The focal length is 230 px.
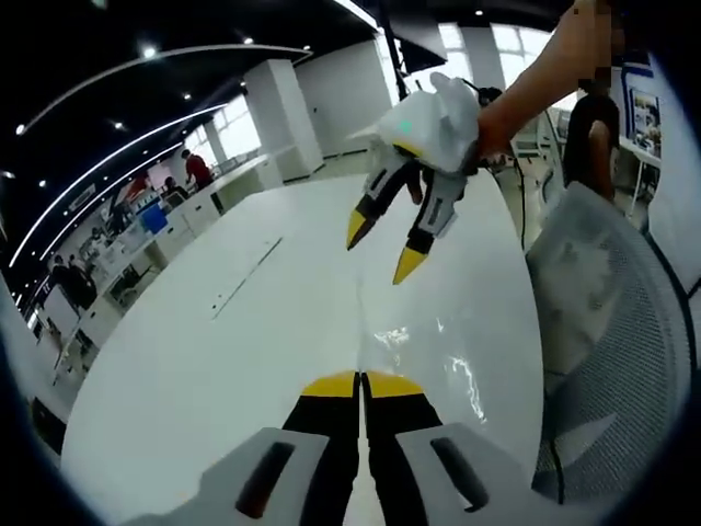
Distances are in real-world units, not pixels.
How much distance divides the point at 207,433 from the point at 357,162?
417.1 centimetres

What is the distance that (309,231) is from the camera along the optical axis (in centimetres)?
61.1

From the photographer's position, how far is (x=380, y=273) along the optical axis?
0.413 metres

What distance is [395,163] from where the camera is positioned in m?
0.213

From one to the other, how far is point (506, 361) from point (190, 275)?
84.3 cm

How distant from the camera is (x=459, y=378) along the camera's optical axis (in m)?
0.231

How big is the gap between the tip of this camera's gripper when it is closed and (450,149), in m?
0.169

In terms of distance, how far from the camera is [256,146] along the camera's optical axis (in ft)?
13.371

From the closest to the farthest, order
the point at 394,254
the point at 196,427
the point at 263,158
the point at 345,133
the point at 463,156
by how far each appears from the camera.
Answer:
1. the point at 463,156
2. the point at 196,427
3. the point at 394,254
4. the point at 263,158
5. the point at 345,133

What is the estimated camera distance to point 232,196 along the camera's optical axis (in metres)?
2.630

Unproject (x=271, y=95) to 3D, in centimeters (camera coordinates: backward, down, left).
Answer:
(-301.2, -296.8, 149.9)

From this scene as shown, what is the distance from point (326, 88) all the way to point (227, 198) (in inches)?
114.34

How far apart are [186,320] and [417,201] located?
0.560m

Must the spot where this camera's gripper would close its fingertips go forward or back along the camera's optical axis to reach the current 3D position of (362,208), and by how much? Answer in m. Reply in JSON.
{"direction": "forward", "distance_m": 0.106}

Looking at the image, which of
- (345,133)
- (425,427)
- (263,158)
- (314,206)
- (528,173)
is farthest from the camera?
(345,133)

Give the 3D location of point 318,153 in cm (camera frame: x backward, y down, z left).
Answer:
(-402.3, -215.5, 74.8)

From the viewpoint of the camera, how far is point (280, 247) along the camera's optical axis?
0.585 meters

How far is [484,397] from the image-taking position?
0.202m

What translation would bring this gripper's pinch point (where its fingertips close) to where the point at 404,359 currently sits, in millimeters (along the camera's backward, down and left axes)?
(-149, 67, -62)

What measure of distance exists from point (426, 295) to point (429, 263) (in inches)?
2.99

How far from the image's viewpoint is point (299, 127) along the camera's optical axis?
3481 millimetres

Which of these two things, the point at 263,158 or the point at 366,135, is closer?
the point at 366,135

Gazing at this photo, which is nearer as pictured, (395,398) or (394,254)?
(395,398)

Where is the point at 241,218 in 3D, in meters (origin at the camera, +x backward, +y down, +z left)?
(-0.887, -0.205, 0.493)

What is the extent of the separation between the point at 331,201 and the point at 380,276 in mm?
430

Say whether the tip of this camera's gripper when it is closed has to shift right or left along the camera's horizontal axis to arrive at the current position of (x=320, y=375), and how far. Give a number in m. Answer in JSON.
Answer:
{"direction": "left", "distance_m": 0.047}
